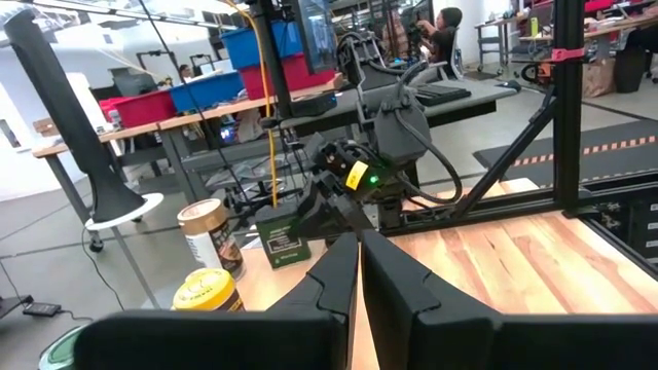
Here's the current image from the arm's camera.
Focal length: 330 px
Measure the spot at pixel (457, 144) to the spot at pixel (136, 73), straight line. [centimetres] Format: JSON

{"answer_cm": 388.8}

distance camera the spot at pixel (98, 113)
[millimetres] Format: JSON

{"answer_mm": 3185}

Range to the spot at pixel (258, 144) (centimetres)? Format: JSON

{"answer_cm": 260.6}

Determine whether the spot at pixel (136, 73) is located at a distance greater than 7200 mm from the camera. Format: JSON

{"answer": false}

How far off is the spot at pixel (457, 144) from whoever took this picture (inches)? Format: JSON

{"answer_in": 137.1}

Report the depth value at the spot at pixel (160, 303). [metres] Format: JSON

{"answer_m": 2.041}

